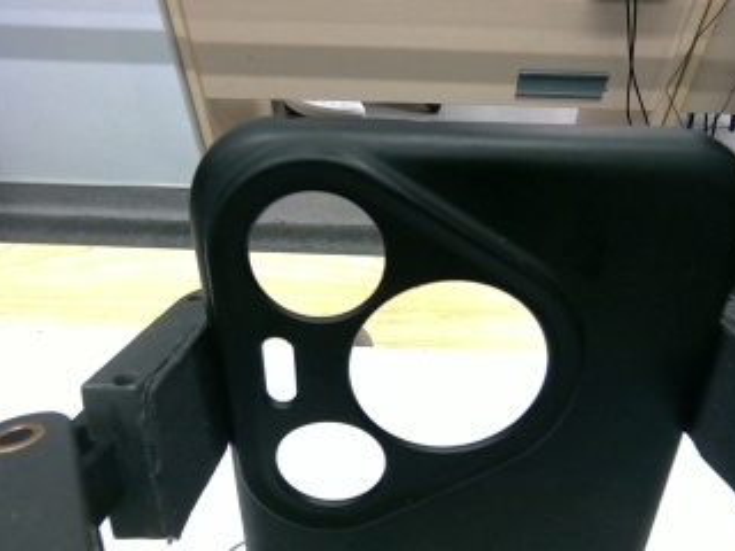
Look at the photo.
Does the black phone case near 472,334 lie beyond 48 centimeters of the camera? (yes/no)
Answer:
no
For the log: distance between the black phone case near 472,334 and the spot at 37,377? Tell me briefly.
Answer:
Best guess: 21.9 centimeters.
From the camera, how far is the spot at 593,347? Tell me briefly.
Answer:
Its depth is about 7.7 centimeters.
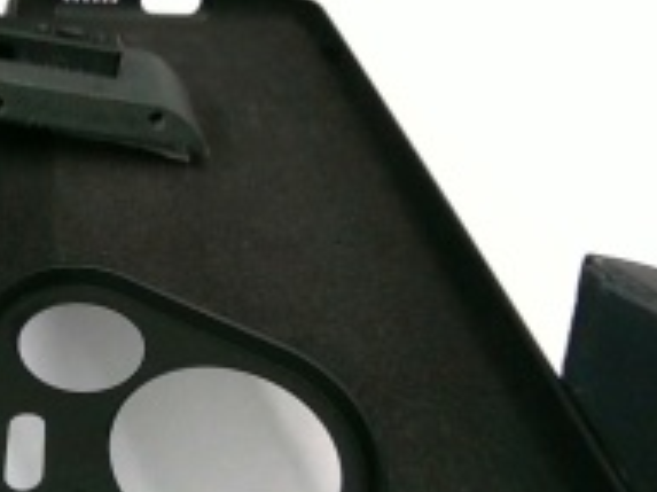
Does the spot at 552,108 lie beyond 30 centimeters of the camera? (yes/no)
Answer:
no
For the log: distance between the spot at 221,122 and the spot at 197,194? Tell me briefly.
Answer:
Best guess: 2.9 centimeters.
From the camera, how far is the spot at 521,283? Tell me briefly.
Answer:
Its depth is about 22.2 centimeters.
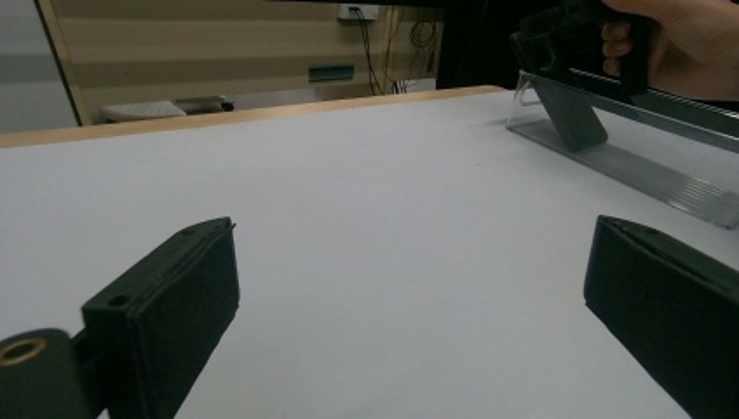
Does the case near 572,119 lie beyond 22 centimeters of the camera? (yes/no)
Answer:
yes
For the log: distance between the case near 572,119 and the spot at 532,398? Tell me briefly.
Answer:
Best guess: 33.8 centimeters.
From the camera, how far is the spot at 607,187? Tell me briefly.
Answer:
Its depth is about 37.3 centimeters.
